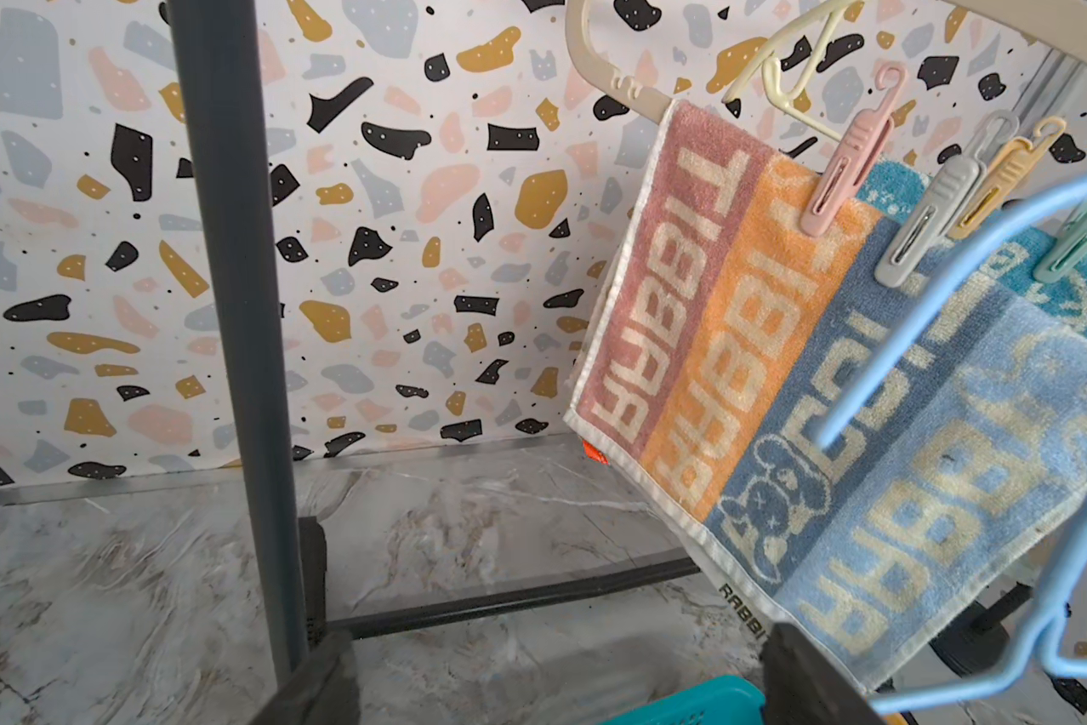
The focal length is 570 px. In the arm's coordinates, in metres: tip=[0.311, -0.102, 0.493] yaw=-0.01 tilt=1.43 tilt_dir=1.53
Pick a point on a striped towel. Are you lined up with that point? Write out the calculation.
Striped towel: at (721, 349)
Spot straight below the gripper: below the picture
Gap right in the picture ≈ 0.117 m
Gap up in the picture ≈ 0.218 m
Picture right, in the arm's axes = (cos(yaw), sin(yaw)) = (cos(-0.01), sin(-0.01)) = (1.000, -0.010)
Picture up, in the arm's axes = (-sin(yaw), cos(yaw)) = (0.010, 1.000)
Move = gap right × picture right + gap up × picture up = 0.117 × (1.000, -0.010) + 0.218 × (0.010, 1.000) = (0.119, 0.217) m
Goal = tip + move = (0.311, -0.102) + (0.119, 0.217) = (0.430, 0.115) m
Distance to move = √(0.119² + 0.217²) = 0.247 m
Lined up (within 0.02 m)? 0.247 ≥ 0.02, so no
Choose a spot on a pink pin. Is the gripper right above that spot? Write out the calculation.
Pink pin: at (848, 162)
Spot straight below the gripper: below the picture
Gap right in the picture ≈ 0.131 m
Gap up in the picture ≈ 0.206 m
Picture right, in the arm's axes = (cos(yaw), sin(yaw)) = (cos(-0.01), sin(-0.01)) = (1.000, -0.010)
Picture up, in the arm's axes = (-sin(yaw), cos(yaw)) = (0.010, 1.000)
Move = gap right × picture right + gap up × picture up = 0.131 × (1.000, -0.010) + 0.206 × (0.010, 1.000) = (0.133, 0.205) m
Goal = tip + move = (0.311, -0.102) + (0.133, 0.205) = (0.444, 0.103) m
Distance to move = √(0.133² + 0.205²) = 0.244 m
Lined up (within 0.02 m)? 0.244 ≥ 0.02, so no
